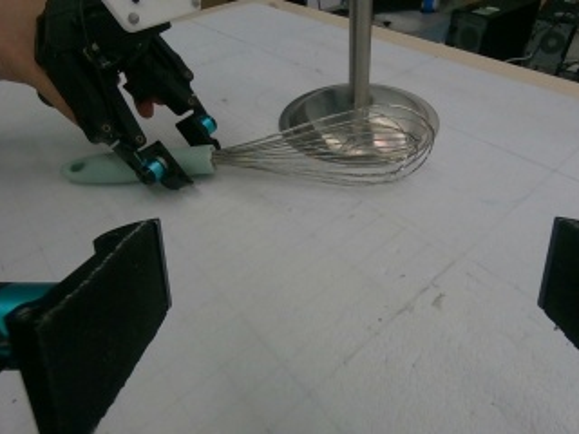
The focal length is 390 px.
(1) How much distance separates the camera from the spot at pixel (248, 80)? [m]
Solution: 0.454 m.
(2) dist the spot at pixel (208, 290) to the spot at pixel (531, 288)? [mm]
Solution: 186 mm.
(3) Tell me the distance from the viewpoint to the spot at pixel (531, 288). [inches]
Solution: 8.5 in.
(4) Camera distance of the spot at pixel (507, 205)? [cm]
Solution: 26.7 cm.
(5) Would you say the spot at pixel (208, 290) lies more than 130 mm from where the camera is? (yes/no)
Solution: Yes.
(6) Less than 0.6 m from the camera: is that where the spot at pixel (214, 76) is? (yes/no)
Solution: Yes.
